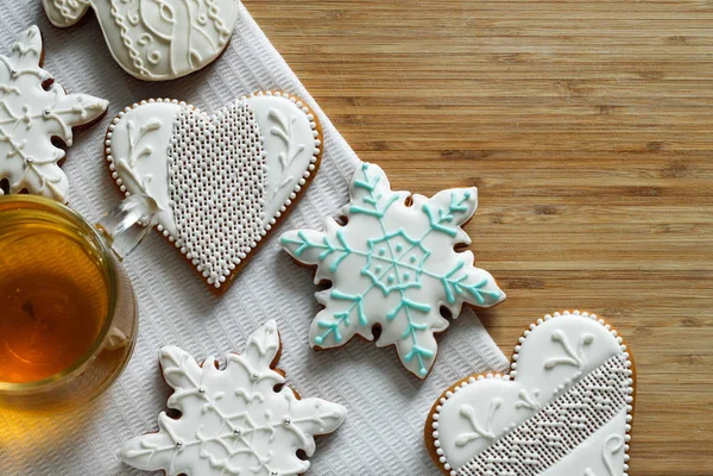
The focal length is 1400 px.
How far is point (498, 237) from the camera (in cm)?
58.4
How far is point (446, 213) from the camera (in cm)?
57.0
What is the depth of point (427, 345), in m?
0.563
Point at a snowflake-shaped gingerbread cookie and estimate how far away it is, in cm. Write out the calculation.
Location: (395, 267)
Edge pixels: (316, 279), (471, 255)
Apparent size = sqrt((471 - 316)**2 + (279 - 255)**2) = 157 px
True size ~ 6.3 cm
Depth = focal length * true size / apparent size = 1400 * 6.3 / 157 = 56.2 cm
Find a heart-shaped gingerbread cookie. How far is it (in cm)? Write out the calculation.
Location: (215, 171)
Edge pixels: (113, 174), (317, 167)
Apparent size = sqrt((317 - 113)**2 + (174 - 167)**2) = 204 px
True size ~ 8.4 cm
Depth = focal length * true size / apparent size = 1400 * 8.4 / 204 = 57.6 cm
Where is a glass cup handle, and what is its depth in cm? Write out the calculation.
Location: (128, 223)
Edge pixels: (111, 246), (151, 198)
Apparent size = sqrt((151 - 111)**2 + (246 - 198)**2) = 62 px
True size ~ 2.4 cm
Depth = focal length * true size / apparent size = 1400 * 2.4 / 62 = 54.2 cm
